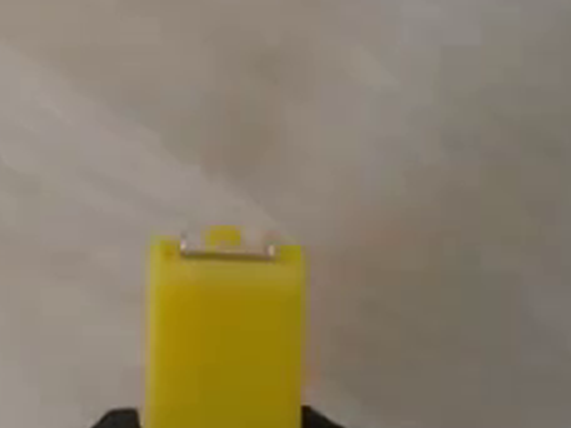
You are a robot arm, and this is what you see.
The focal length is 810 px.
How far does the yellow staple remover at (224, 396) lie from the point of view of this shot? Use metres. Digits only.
0.087
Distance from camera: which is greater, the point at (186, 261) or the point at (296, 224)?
point at (296, 224)
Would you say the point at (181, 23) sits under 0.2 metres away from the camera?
Yep
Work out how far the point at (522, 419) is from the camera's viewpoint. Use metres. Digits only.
0.122
